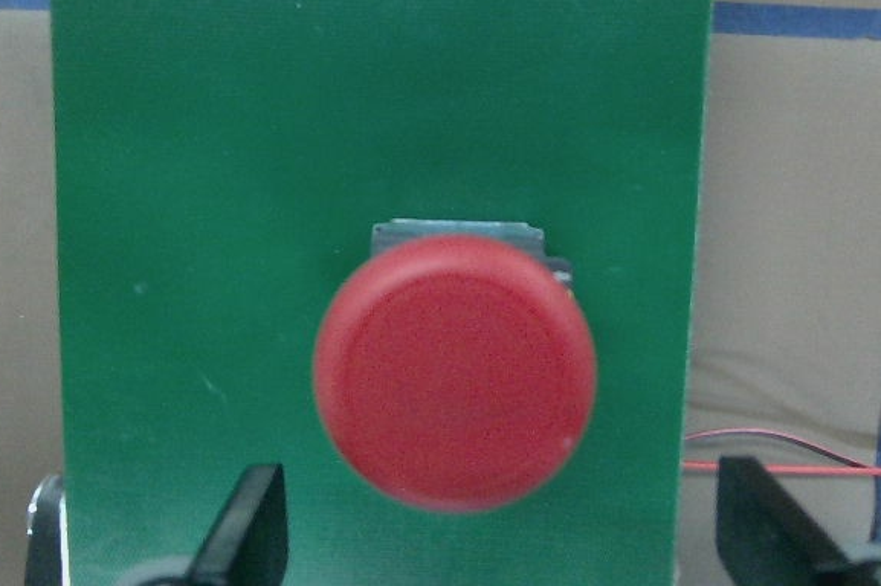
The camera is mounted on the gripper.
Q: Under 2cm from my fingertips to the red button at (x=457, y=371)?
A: no
